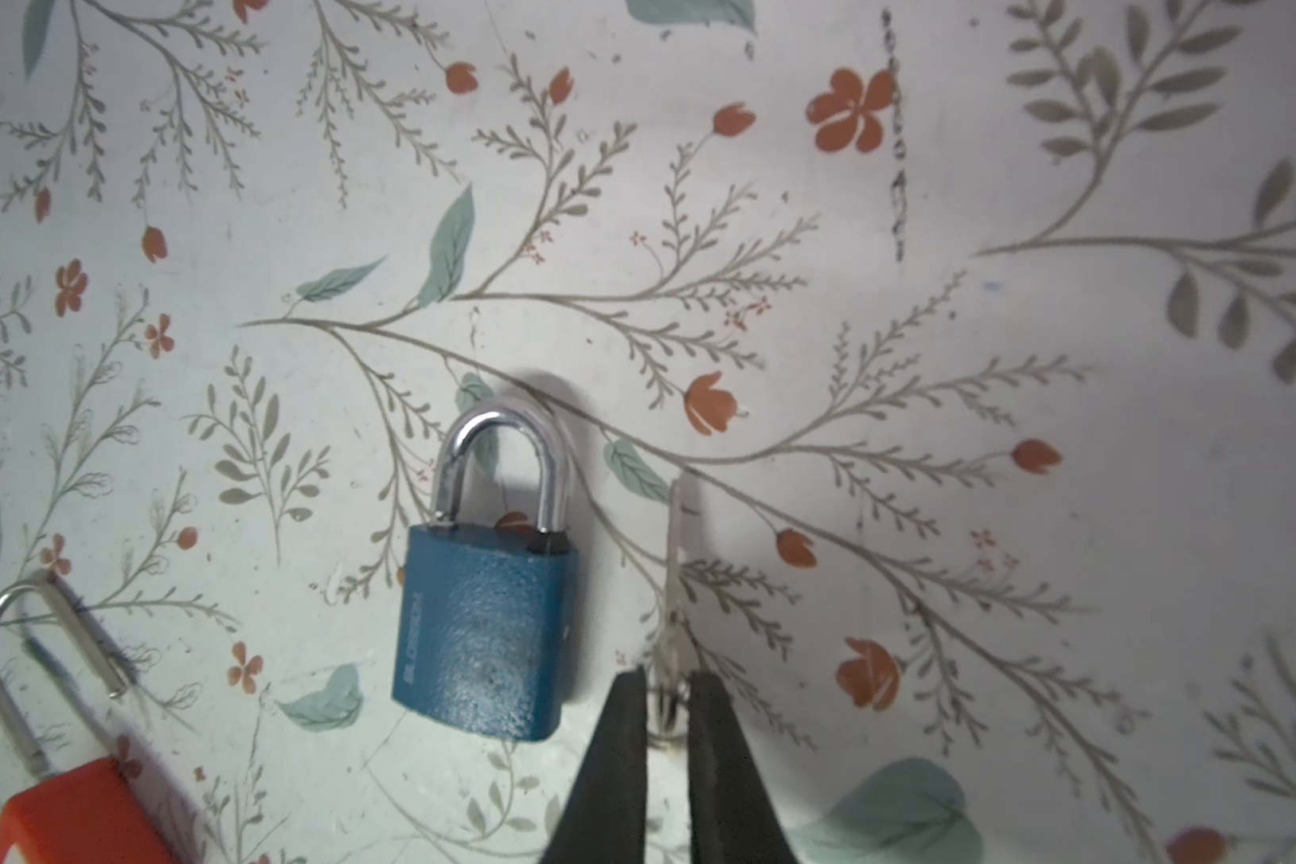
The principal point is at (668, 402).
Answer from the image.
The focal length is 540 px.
Output the position of the blue padlock relative to the camera: x, y, z in inches, axes x right, y down, z forward.
=> [-1.4, 1.7, 4.2]
What are the coordinates, in inches, of the key in a camera-centered frame with axes x right, y down, z forward?
=> [0.1, 1.1, 4.4]
